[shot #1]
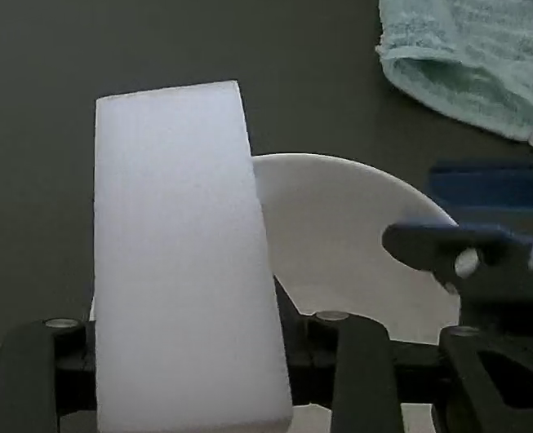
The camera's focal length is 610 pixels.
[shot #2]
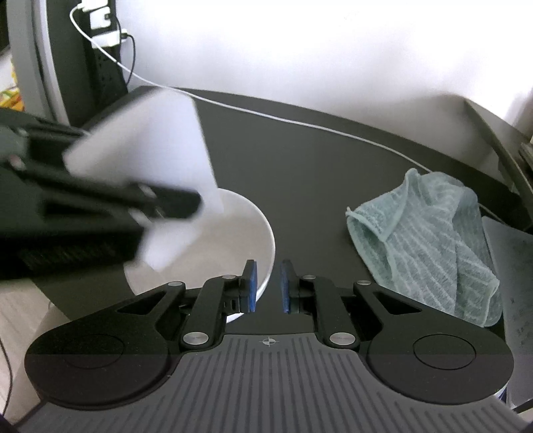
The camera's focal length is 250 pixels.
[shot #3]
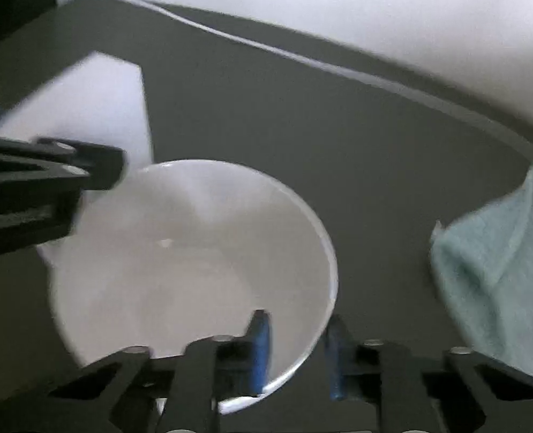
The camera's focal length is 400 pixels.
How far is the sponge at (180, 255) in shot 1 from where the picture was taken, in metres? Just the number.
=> 0.102
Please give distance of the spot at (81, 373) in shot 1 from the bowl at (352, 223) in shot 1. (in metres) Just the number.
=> 0.123
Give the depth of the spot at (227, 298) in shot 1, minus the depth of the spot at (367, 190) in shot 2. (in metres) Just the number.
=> -0.202
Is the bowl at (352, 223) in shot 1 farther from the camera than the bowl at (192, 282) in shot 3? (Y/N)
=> Y
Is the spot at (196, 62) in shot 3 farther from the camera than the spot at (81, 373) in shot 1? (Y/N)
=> Y
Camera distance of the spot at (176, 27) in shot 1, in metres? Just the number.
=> 0.308
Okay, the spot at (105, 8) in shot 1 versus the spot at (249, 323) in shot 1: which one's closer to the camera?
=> spot at (249, 323) in shot 1
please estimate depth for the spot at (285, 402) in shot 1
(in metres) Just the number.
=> 0.093
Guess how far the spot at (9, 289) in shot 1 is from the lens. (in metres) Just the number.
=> 0.217
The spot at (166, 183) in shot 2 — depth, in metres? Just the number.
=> 0.121
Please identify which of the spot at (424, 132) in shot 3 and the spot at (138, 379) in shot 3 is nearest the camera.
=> spot at (138, 379) in shot 3
